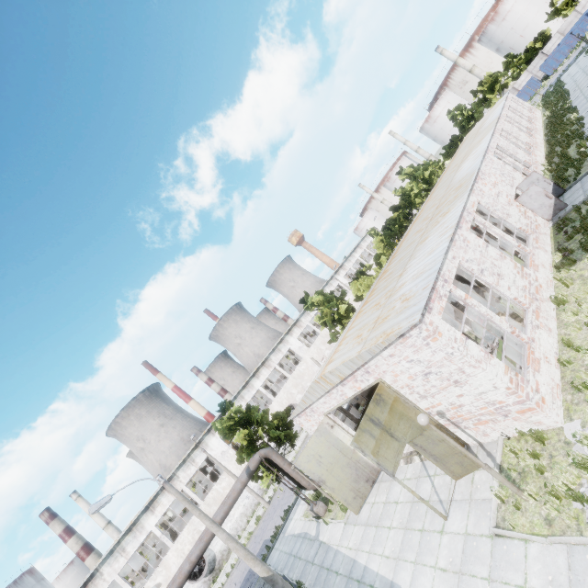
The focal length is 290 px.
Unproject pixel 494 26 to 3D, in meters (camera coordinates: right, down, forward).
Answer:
(50.57, -67.47, 74.06)

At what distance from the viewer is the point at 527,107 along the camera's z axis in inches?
1451

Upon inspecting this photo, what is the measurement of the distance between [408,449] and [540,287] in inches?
370

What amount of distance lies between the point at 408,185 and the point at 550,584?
56.7m

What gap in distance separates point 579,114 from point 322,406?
105ft

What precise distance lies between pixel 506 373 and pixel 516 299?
4031mm

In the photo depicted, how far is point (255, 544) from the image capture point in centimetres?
2539

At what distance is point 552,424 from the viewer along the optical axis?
854 centimetres

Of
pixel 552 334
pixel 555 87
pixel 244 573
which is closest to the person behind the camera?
pixel 552 334

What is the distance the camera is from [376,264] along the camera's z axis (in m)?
33.9

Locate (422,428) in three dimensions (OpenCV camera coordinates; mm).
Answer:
(4789, 5029, 10984)

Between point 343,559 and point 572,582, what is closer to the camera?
point 572,582

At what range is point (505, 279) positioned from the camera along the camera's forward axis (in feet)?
38.9

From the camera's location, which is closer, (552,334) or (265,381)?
(552,334)

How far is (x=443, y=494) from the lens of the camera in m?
10.6

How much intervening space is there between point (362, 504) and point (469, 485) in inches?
261

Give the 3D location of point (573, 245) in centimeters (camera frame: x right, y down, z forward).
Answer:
(1283, -221, 1348)

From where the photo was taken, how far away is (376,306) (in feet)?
45.8

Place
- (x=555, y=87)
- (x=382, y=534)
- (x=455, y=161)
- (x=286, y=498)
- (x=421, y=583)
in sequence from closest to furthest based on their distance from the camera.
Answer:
(x=421, y=583) < (x=382, y=534) < (x=286, y=498) < (x=455, y=161) < (x=555, y=87)

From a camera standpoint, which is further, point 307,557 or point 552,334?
point 307,557

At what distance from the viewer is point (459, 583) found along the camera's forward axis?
8.03 metres

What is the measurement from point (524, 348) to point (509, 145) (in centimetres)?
2176

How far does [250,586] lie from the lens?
20.3 metres
